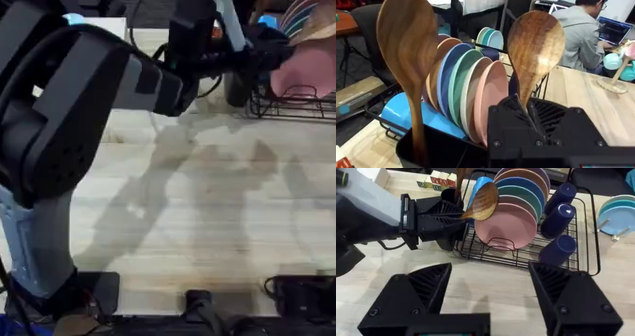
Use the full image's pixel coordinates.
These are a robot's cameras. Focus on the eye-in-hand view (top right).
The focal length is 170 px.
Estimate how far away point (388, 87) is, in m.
0.35
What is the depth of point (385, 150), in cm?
33.2
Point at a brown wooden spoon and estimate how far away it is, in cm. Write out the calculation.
Location: (534, 46)
Edges: (507, 41), (550, 70)
Size in pixels = √((550 − 507)² + (70 − 41)²) = 52 px
True size ≈ 6.3 cm
Depth = focal length × true size ÷ size in pixels = 170 × 6.3 ÷ 52 = 20.6 cm
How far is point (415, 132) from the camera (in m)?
0.22
